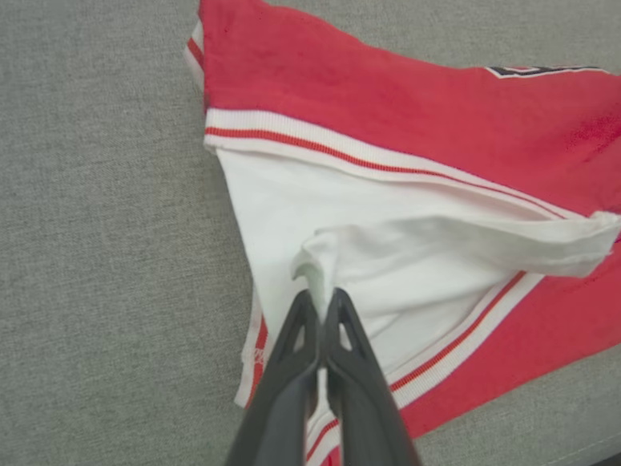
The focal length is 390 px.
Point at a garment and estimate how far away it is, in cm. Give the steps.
Location: (522, 160)
Edges: (475, 406), (512, 67)
Size in pixels = √((512 - 475)² + (406 - 67)²) = 341 px
Real size ≈ 17.5 cm
Distance from the camera = focal length · real size / size in pixels = 390 · 17.5 / 341 = 20.0 cm
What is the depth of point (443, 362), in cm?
17.3
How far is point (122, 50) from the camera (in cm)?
18.4
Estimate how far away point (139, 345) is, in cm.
16.0
